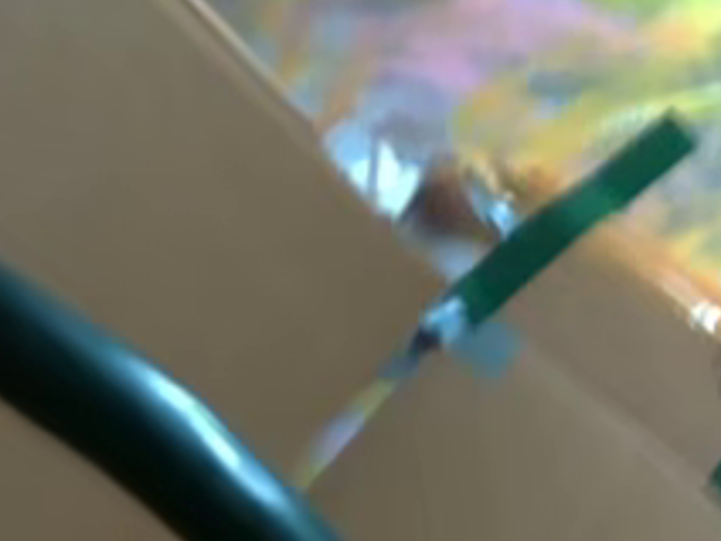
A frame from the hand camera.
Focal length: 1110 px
Of point (283, 362) and point (556, 321), the one with the larger depth is point (556, 321).
The z-distance from the camera to point (321, 410) is 93 centimeters.
Of the two, point (600, 62) and point (525, 304), the one nearest the camera is point (525, 304).
From point (600, 62) to point (283, 362) it is 53 centimeters.
The depth of point (559, 358) is 98 centimeters.
From the lens, point (535, 256) is about 100 centimeters away.
